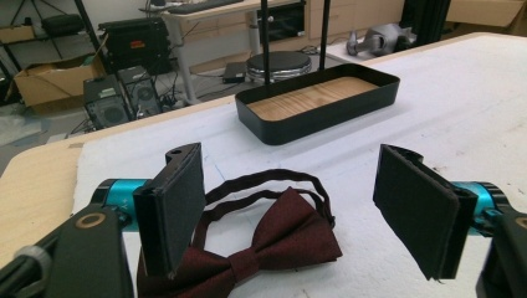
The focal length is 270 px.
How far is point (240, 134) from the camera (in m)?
0.318
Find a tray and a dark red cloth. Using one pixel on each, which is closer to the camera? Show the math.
Tray: at (287, 108), depth ≈ 34.5 cm
Dark red cloth: at (295, 243), depth ≈ 16.9 cm
Depths: 16.9 < 34.5
Closer to the camera: dark red cloth
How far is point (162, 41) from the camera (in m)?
2.440
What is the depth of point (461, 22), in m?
1.772
